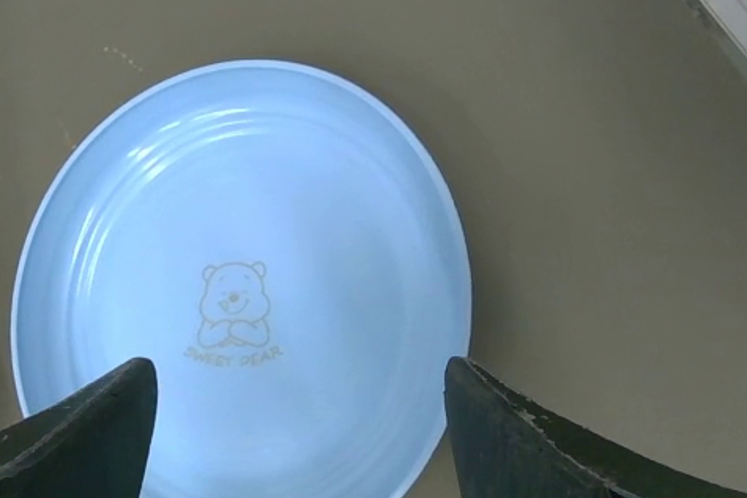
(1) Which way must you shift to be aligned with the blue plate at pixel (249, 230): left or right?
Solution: Left
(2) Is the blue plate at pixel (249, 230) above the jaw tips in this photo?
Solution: Yes
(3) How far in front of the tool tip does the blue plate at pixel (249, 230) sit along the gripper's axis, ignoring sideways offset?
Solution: 9.8 centimeters
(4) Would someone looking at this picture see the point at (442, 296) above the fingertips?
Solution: Yes
